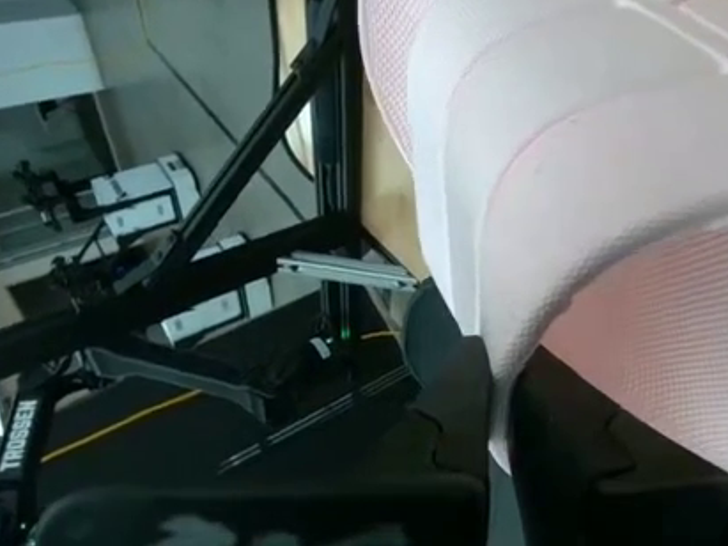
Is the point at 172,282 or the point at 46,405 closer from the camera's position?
the point at 172,282

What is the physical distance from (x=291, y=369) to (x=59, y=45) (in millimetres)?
5839

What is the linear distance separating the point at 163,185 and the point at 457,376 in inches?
233.98

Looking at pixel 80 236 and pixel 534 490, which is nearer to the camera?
pixel 534 490

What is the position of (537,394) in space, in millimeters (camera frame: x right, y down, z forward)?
(24, 17, 78)

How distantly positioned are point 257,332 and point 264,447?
0.60m

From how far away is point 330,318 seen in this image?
859mm

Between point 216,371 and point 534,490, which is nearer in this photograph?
point 534,490

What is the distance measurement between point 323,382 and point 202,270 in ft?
1.02

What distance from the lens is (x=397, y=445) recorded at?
0.215 ft

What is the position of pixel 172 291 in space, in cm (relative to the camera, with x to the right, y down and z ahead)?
(-18.7, 1.8, 59.8)

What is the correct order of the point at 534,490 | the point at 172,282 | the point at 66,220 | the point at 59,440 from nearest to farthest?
the point at 534,490 < the point at 172,282 < the point at 59,440 < the point at 66,220

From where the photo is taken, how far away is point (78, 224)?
5.56 m

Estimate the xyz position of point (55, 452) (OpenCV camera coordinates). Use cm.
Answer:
(-125.3, 73.8, 253.5)

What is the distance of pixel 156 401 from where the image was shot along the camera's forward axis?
2.69 m

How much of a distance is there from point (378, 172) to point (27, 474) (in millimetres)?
533

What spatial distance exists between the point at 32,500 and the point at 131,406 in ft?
6.89

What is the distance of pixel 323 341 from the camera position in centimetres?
87.0

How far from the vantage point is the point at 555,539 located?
0.228 feet

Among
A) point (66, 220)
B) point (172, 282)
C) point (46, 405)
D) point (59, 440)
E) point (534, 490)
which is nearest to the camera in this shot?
point (534, 490)

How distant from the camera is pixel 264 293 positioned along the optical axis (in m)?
3.90

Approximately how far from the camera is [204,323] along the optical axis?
3.74 meters

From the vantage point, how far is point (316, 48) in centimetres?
54.3
